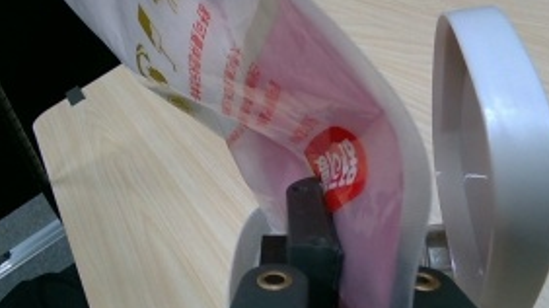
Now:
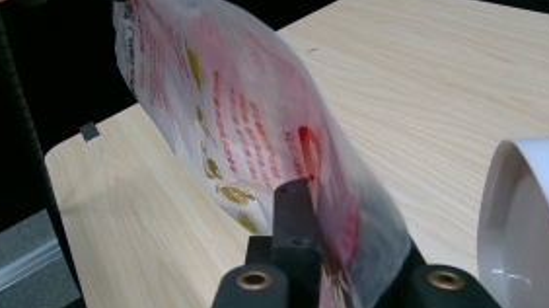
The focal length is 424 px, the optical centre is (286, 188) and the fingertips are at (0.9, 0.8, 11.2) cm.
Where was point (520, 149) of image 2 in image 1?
[451, 22]
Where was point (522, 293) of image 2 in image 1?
[477, 194]
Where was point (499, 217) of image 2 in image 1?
[453, 120]
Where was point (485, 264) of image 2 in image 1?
[444, 170]
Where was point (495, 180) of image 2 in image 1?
[441, 73]
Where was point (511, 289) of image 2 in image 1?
[468, 190]
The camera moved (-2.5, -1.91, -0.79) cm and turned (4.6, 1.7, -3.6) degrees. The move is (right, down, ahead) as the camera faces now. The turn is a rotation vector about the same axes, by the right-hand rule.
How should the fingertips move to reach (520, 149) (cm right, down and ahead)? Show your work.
Same point in image 1: (451, 22)
Lens distortion: small
With the camera's turn undone = (451, 22) rotated by (-4.6, -1.7, 3.6) degrees = (441, 71)
Shift in x = 441 - 520 = -79 px
Pixels from centre = 441 - 286 = 155 px
Depth = (focal length · move right - pixels from centre · move ahead) / shift = (424 · (-2.5) - 155 · (-0.79)) / (-79) = (-1060 - (-122.45)) / (-79) = -937.55 / (-79) = 11.9 cm
Right of the camera = (x - centre x) · depth / focal length = (520 - 286) · 11.9 / 424 = 6.6 cm
Down from the camera = (y - centre y) · depth / focal length = (149 - 188) · 11.9 / 424 = -1.1 cm
From the fingertips = (right, down, depth) - fingertips = (6.6, -1.1, 11.9) - (0.9, 0.8, 11.2) = (5.7, -1.9, 0.7) cm
Would closing now pinch that exact spot? no
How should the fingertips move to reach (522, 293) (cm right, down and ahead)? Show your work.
Same point in image 1: (477, 194)
Lens distortion: small
With the camera's turn undone = (477, 194) rotated by (-4.6, -1.7, 3.6) degrees = (461, 239)
Shift in x = 461 - 522 = -61 px
Pixels from centre = 461 - 286 = 175 px
Depth = (focal length · move right - pixels from centre · move ahead) / shift = (424 · (-2.5) - 175 · (-0.79)) / (-61) = (-1060 - (-138.25)) / (-61) = -921.75 / (-61) = 15.1 cm
Right of the camera = (x - centre x) · depth / focal length = (522 - 286) · 15.1 / 424 = 8.4 cm
Down from the camera = (y - centre y) · depth / focal length = (293 - 188) · 15.1 / 424 = 3.7 cm
From the fingertips = (right, down, depth) - fingertips = (8.4, 3.7, 15.1) - (0.9, 0.8, 11.2) = (7.5, 2.9, 3.9) cm
Would closing now pinch that exact spot? no
